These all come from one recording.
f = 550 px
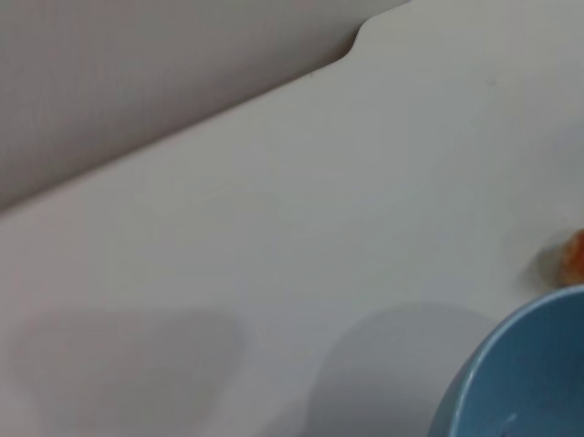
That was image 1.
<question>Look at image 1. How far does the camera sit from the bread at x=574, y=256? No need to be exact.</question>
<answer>Approx. 32 cm.</answer>
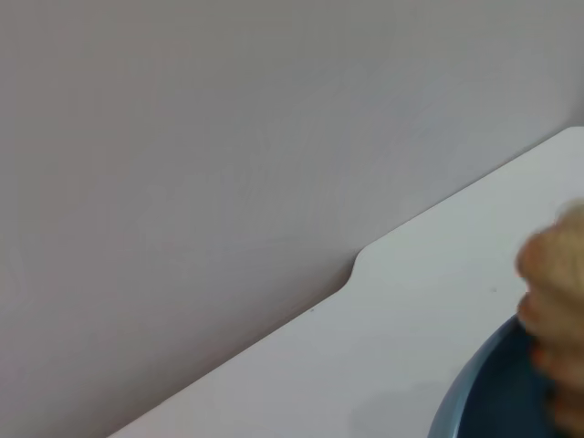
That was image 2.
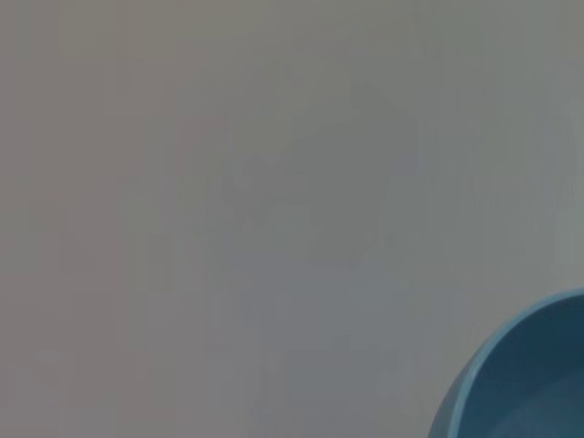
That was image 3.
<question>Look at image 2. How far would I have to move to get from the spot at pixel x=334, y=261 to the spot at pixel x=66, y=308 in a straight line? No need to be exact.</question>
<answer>Approx. 22 cm.</answer>
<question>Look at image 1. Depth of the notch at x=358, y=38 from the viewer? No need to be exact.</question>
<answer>Approx. 42 cm.</answer>
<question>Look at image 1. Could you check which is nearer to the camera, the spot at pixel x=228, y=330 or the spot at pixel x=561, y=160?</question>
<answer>The spot at pixel x=228, y=330.</answer>
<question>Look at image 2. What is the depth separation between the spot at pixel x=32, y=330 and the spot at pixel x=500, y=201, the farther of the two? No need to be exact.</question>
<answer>Approx. 24 cm.</answer>
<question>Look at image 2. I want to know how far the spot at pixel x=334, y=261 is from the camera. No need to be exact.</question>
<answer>Approx. 44 cm.</answer>
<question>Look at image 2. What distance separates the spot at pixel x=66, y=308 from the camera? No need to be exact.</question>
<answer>Approx. 29 cm.</answer>
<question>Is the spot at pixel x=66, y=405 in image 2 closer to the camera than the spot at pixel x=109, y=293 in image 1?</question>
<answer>No.</answer>
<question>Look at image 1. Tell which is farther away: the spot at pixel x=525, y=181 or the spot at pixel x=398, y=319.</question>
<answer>The spot at pixel x=525, y=181.</answer>
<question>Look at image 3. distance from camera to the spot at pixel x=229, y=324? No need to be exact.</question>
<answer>Approx. 25 cm.</answer>
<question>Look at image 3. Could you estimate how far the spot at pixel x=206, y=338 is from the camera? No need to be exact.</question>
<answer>Approx. 25 cm.</answer>
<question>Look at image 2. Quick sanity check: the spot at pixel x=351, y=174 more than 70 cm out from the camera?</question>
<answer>No.</answer>
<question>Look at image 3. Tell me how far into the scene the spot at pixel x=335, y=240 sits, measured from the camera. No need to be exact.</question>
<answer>Approx. 28 cm.</answer>
